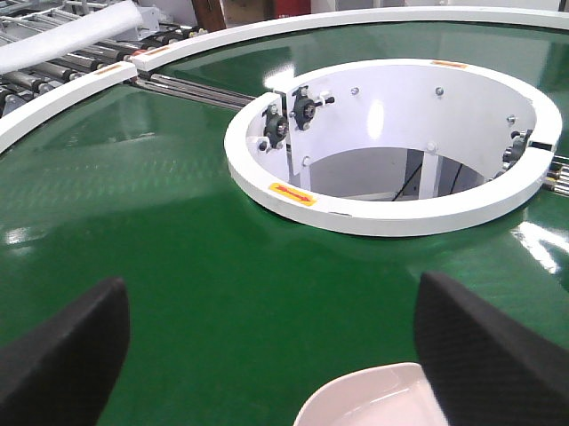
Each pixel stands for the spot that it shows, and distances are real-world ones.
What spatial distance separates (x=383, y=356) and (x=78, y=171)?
0.663m

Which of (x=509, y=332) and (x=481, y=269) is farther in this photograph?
(x=481, y=269)

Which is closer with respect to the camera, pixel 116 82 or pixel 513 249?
pixel 513 249

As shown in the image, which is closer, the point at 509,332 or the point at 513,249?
the point at 509,332

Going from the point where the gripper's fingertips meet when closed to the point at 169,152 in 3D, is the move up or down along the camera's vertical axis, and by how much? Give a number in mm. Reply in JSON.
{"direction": "up", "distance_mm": 117}

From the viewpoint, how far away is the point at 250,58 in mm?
1354

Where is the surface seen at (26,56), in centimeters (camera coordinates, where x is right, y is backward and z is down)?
(-87.4, -156.6, -49.5)

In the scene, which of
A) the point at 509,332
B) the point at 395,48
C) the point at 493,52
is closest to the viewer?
the point at 509,332

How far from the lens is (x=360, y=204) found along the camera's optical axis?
0.614m

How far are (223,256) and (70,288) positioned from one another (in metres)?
0.206

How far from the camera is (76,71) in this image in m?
1.478

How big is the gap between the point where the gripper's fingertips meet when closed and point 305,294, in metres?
0.432

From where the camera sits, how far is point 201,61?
1368 millimetres

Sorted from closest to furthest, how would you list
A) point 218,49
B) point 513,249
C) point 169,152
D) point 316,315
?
point 316,315 < point 513,249 < point 169,152 < point 218,49

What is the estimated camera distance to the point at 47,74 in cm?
152.8

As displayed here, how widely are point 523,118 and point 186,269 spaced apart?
0.677 metres

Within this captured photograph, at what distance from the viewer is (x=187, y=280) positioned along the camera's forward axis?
581 mm

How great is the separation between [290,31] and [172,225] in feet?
3.549

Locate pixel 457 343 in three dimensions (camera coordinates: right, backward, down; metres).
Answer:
(0.041, -0.099, 0.033)

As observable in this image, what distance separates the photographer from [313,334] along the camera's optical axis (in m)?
0.493

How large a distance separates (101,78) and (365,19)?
906 mm

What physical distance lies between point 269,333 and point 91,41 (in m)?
1.488

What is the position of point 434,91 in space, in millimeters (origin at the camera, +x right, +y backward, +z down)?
(383, -1048, -247)

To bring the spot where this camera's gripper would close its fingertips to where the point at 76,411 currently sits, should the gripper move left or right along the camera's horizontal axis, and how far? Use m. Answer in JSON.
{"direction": "left", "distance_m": 0.040}

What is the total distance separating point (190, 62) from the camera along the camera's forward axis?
1.367 meters

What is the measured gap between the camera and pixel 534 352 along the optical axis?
81 millimetres

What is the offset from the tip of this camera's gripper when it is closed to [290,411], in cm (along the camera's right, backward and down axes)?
(1.6, -30.5, 17.8)
